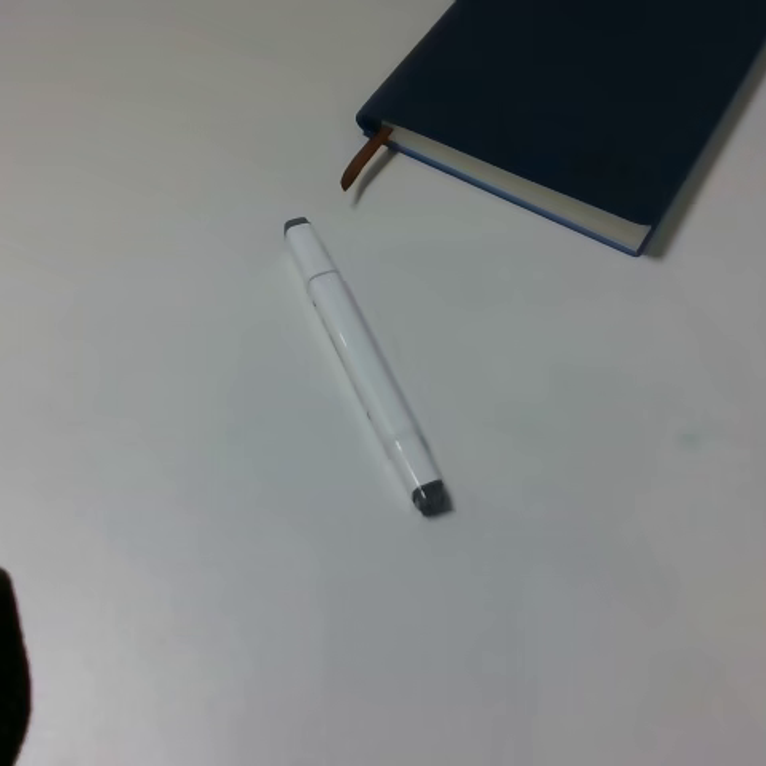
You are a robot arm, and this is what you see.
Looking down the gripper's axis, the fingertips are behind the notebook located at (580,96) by 15.8 in.
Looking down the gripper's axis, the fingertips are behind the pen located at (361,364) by 11.2 in.
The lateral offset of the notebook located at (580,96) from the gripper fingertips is 3.7 in right.
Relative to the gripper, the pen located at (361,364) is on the left.
